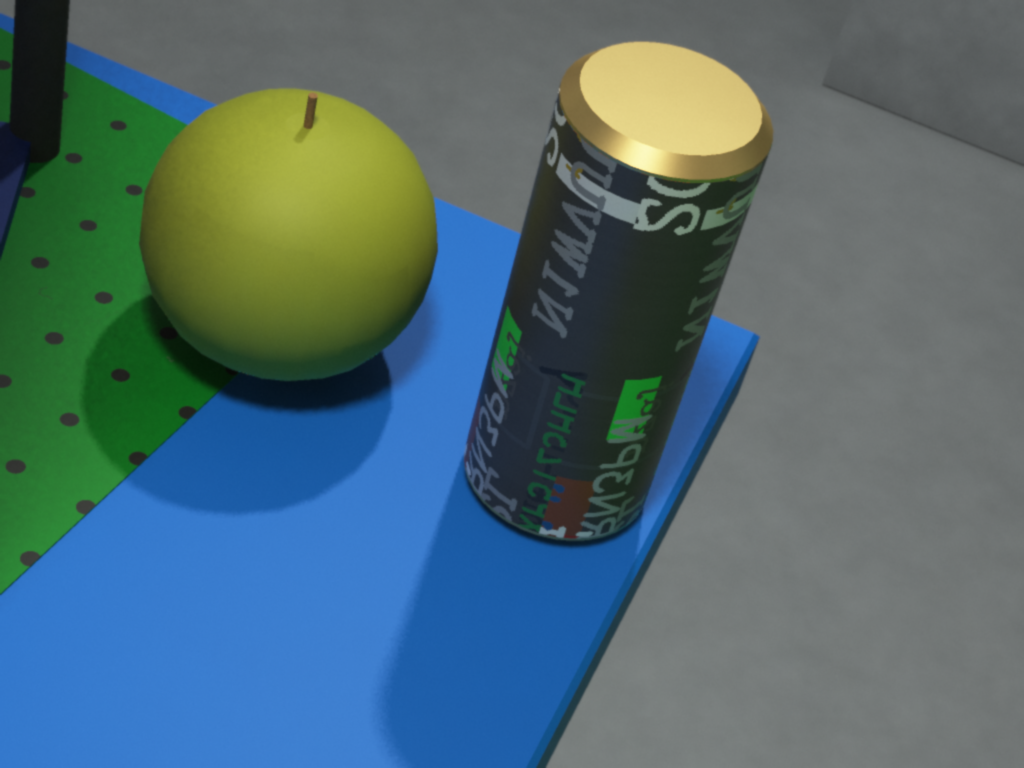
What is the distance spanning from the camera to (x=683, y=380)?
544 mm

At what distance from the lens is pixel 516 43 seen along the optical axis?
2356 millimetres

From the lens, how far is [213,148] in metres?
0.554

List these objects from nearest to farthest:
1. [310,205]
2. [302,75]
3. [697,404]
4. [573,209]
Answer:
[573,209], [310,205], [697,404], [302,75]

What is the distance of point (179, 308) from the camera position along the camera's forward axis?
56.2 centimetres

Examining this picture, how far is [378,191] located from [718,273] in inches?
3.84

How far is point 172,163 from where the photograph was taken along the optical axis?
22.09 inches

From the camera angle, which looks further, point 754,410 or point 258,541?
point 754,410

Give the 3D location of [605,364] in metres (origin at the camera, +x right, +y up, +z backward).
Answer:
(0.023, 0.005, -0.524)

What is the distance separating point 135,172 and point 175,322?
3.86 inches

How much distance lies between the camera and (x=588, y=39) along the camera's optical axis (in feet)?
7.846

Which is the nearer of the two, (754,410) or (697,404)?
(697,404)

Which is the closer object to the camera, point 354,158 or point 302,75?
point 354,158

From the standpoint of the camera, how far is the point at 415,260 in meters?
0.566

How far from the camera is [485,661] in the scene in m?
0.538

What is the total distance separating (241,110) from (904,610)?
4.475 ft

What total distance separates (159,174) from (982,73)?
1893mm

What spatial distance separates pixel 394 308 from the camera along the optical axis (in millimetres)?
566

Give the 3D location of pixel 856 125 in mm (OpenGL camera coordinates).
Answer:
(391, 294, -2373)

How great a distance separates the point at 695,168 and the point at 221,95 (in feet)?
5.719

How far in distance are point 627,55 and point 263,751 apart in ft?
0.625

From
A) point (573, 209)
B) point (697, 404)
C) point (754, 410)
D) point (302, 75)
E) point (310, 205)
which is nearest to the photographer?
point (573, 209)

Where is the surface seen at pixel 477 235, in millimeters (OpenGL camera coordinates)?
(-11, 47, -663)
